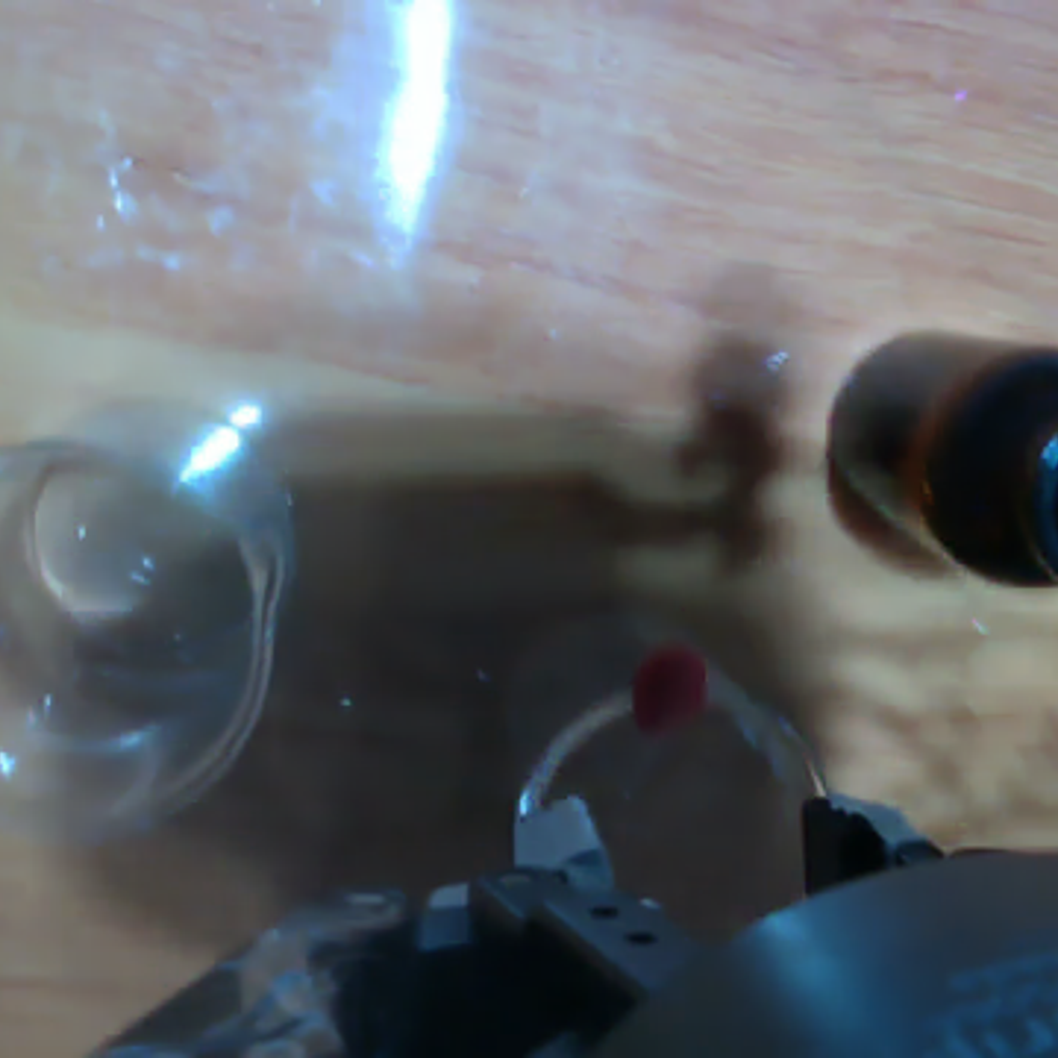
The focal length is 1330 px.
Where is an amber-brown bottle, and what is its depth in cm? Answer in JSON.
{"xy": [1009, 445], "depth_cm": 28.3}
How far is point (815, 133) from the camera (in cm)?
35.5
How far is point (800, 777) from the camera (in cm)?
38.9
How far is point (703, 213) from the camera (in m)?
0.36
